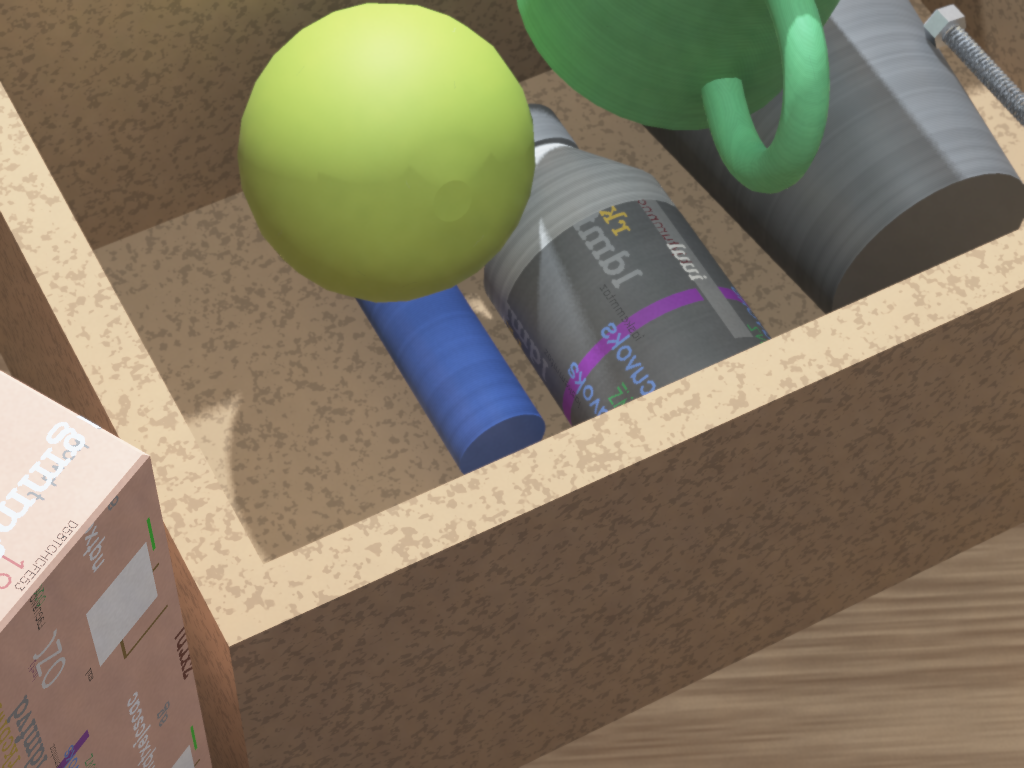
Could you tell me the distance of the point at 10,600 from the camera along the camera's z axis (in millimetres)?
353

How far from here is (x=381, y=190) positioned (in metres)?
0.548

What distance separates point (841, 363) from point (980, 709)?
0.131m

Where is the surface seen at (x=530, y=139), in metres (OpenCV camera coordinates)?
(0.004, -0.059, 0.572)

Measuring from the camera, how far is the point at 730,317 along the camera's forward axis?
0.572 metres

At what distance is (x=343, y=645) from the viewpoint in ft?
1.536

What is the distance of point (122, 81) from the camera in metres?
0.596

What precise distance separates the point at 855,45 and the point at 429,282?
0.402 feet

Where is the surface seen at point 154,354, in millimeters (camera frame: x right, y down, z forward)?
(-94, -8, 623)

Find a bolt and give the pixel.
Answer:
[978,62]

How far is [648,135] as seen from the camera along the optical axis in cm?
66.9

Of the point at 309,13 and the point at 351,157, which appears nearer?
the point at 351,157

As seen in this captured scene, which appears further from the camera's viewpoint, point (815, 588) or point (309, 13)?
point (309, 13)

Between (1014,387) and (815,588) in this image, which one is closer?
(1014,387)

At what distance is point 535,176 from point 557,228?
0.021m

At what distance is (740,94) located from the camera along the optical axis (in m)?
0.549

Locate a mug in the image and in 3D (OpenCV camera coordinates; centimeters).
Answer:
(699, 71), at (4.3, -7.2, 54.5)

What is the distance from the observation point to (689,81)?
1.800 ft

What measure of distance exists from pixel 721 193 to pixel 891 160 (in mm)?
53
